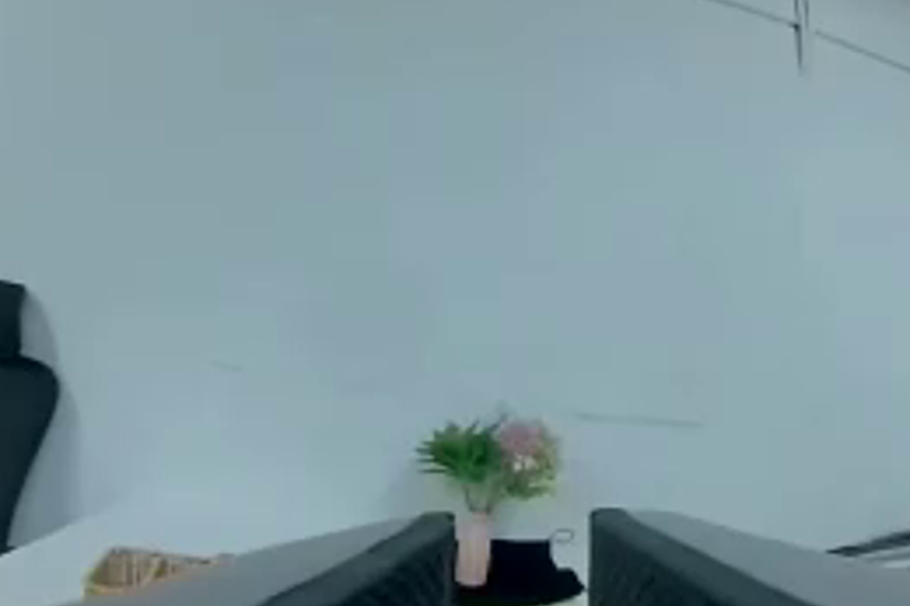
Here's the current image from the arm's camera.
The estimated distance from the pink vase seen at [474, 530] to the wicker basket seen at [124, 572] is 21.3 inches.
